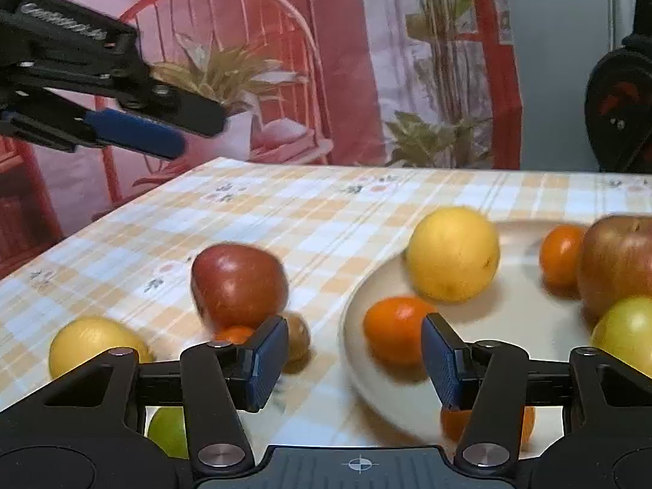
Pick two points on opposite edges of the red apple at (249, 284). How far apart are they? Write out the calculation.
True span ≈ 5.8 cm
Endpoints: (191, 295), (287, 278)
Apparent span = √((287 − 191)² + (295 − 278)²) = 97 px
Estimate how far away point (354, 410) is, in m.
0.206
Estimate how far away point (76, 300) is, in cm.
34.6
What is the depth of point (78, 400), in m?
0.069
